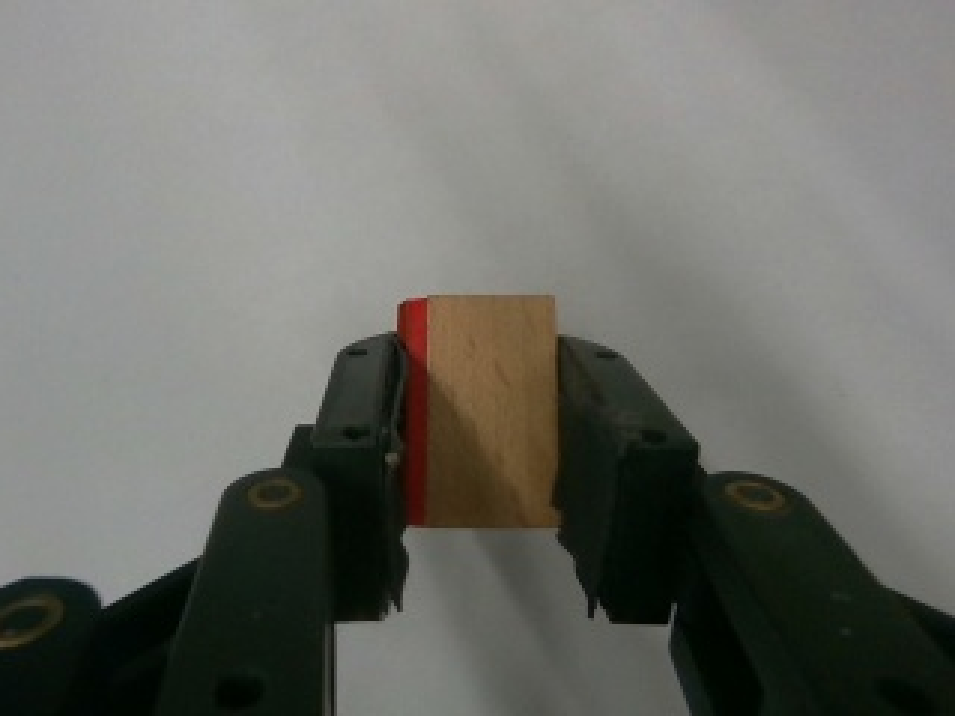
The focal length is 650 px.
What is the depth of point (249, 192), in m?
0.164
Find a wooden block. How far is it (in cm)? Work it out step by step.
Pixel: (478, 338)
Edges: (478, 296), (478, 526)
Size in the image = 526 - 296 = 230 px
True size: about 3.3 cm
Depth = focal length * true size / size in the image = 650 * 3.3 / 230 = 9.3 cm
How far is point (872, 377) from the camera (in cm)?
13.8
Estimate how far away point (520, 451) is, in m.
0.092
